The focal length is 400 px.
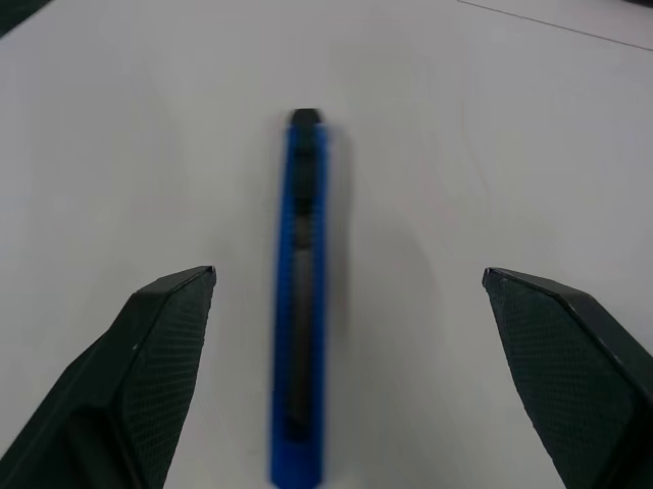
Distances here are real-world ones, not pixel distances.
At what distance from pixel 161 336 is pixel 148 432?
0.015m

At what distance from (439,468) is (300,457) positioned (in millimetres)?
34

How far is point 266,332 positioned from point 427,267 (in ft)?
0.179

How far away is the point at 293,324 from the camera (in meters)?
0.118

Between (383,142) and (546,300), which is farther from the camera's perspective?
(383,142)

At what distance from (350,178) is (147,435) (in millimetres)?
105

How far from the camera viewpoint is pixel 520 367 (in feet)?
0.280

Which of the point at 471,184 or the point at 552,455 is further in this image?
the point at 471,184

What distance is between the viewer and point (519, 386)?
85 mm

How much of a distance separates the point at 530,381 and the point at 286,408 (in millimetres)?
60

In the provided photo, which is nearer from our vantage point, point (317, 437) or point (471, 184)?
point (317, 437)

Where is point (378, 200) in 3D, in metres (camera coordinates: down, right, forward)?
(-0.016, 0.018, 0.142)

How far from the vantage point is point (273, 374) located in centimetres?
11.3

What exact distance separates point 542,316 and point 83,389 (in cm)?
8.0

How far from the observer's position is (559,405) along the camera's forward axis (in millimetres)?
72

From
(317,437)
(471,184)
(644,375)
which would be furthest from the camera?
(471,184)

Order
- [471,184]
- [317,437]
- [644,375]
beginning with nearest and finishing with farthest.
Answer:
[644,375]
[317,437]
[471,184]

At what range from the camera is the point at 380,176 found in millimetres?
146

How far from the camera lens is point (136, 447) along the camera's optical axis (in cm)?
6.1

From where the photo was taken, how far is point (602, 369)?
0.205 ft

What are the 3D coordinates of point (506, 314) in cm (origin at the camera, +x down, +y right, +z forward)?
(1.6, 4.1, 9.2)

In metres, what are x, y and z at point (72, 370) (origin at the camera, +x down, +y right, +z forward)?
(0.019, -0.039, 0.061)

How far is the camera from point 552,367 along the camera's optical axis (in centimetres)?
7.4
